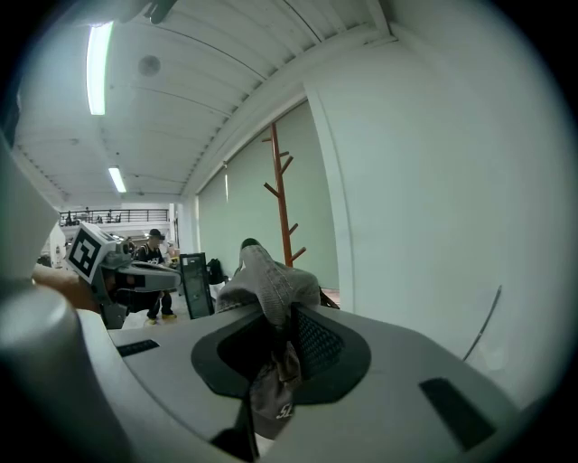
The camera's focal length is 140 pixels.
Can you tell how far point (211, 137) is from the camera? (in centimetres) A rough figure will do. Point (211, 137) sits about 166 cm away.
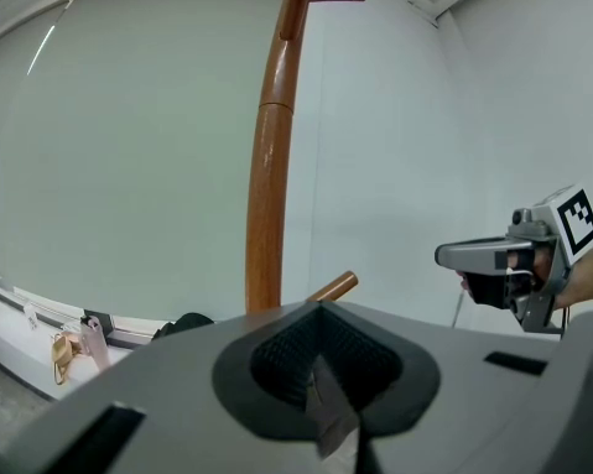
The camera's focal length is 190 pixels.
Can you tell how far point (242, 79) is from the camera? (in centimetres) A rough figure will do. Point (242, 79) sits about 58 cm away.
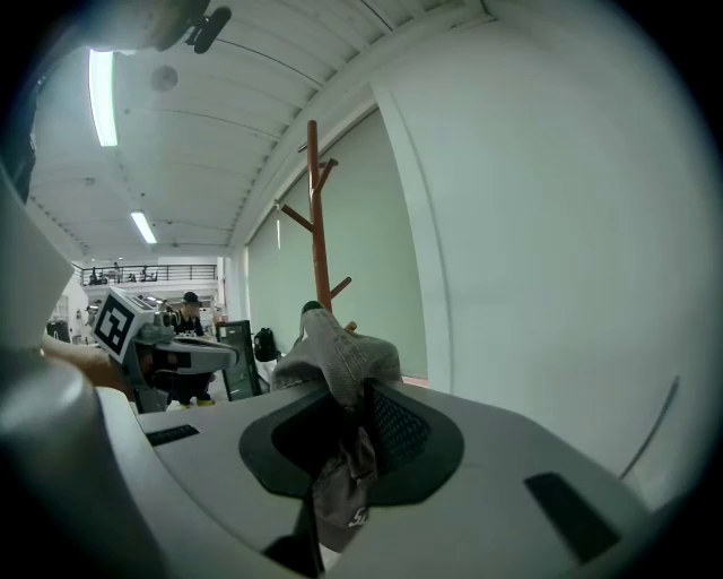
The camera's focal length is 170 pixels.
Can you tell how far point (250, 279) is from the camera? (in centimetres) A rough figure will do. Point (250, 279) sits about 257 cm away.
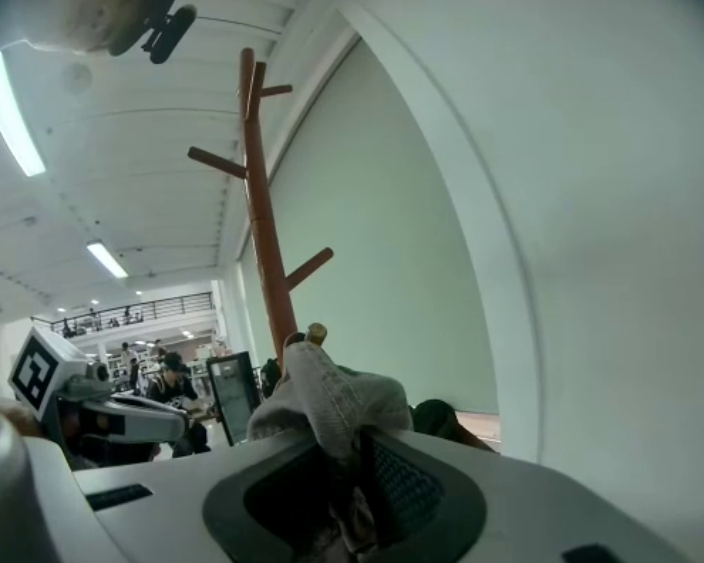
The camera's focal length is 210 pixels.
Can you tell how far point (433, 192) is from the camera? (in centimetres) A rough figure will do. Point (433, 192) sits about 66 cm away.
